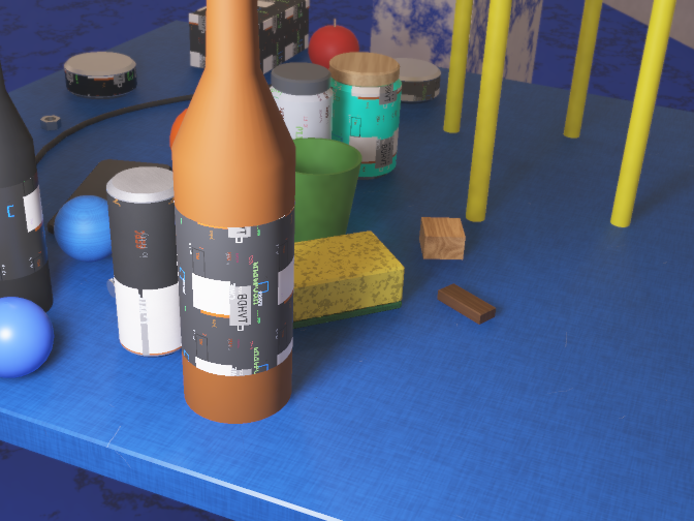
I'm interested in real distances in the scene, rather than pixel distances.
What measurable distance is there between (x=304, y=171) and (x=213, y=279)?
311mm

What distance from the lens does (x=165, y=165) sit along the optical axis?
3.284 feet

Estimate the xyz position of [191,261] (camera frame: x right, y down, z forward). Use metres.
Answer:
(-0.097, 0.000, 0.606)

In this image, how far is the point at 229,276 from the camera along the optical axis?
601 mm

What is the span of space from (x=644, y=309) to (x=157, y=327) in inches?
15.88

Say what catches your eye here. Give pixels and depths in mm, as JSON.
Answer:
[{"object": "nut", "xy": [51, 123], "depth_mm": 1086}, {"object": "jar", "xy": [367, 109], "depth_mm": 968}, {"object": "block", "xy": [466, 303], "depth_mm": 785}, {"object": "sponge", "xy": [344, 278], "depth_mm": 757}]

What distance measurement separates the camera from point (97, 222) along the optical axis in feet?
2.650

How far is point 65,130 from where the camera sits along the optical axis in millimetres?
1075

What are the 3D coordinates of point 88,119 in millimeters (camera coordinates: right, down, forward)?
(-298, -162, 1124)

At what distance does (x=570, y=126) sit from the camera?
1138 millimetres

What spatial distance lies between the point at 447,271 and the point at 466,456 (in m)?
0.246

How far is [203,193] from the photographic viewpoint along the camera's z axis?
1.891ft

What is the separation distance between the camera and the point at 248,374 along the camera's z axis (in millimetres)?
639

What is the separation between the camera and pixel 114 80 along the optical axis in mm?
1172

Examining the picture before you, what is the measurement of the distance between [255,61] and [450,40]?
1513 mm
